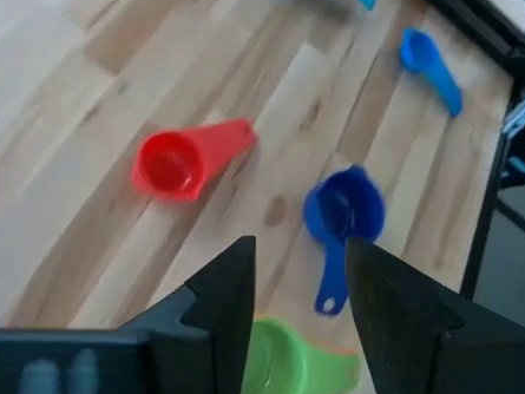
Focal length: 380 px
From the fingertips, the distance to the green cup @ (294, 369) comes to 24.4 centimetres.
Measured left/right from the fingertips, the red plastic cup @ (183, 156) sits 9.1 centimetres left.
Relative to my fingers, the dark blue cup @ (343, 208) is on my right.
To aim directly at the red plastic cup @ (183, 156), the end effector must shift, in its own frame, down.
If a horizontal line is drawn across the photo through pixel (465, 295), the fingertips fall above it.
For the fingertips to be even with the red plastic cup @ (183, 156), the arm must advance 24.1 centimetres.
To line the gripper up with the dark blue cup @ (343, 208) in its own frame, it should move 6.5 centimetres right and 10.2 centimetres down.
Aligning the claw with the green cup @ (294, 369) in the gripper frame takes 0.8 centimetres right and 19.3 centimetres down.
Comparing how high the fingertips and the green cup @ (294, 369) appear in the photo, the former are higher.
